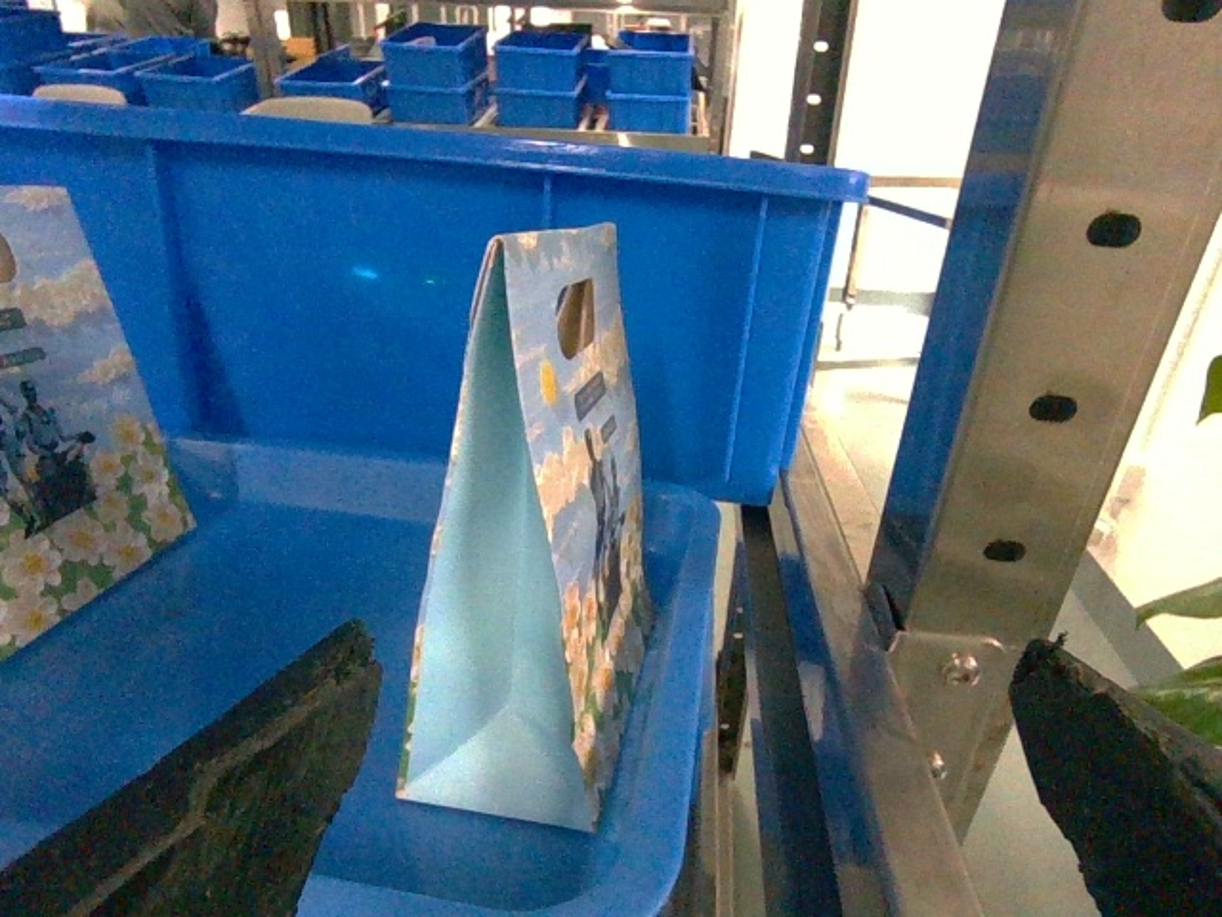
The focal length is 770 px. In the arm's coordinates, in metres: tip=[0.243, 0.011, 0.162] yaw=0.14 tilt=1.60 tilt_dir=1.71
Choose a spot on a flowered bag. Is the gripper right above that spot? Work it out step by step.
Flowered bag: pixel (90, 497)
Where the gripper would land: below the image
Gap right in the image ≈ -0.232 m
Gap up in the image ≈ 0.194 m
Image right, in the arm's axes = (cos(yaw), sin(yaw)) = (cos(0.14), sin(0.14)) = (0.990, 0.140)
Image up, in the arm's axes = (-sin(yaw), cos(yaw)) = (-0.140, 0.990)
Move = gap right × image right + gap up × image up = -0.232 × (0.990, 0.140) + 0.194 × (-0.140, 0.990) = (-0.257, 0.160) m
Target = tip + move = (0.243, 0.011) + (-0.257, 0.160) = (-0.014, 0.171) m
Distance to move = √((-0.257)² + 0.160²) = 0.303 m
Lined up (within 0.02 m)? 0.303 ≥ 0.02, so no
